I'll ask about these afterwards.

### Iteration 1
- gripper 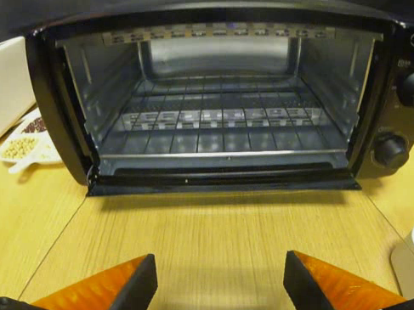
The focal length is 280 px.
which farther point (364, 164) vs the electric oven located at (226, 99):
electric oven located at (226, 99)
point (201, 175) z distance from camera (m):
0.249

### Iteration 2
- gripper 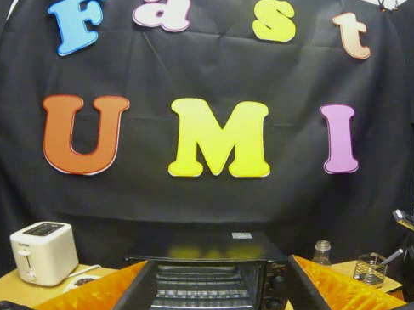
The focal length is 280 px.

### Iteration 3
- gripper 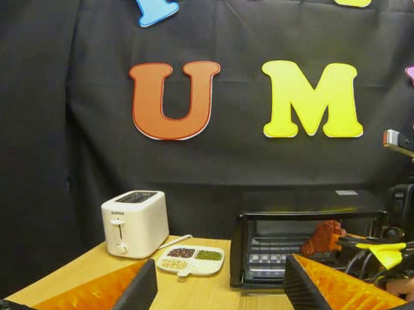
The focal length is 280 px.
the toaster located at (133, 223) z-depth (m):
0.606
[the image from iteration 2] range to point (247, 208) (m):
0.871
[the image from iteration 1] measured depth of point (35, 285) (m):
0.179
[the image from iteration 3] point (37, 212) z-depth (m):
0.721
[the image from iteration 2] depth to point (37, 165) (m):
0.782
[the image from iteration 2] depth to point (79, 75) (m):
0.837
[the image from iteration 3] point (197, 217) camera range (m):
0.863
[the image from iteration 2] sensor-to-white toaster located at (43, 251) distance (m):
0.541
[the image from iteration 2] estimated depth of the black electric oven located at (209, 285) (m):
0.605
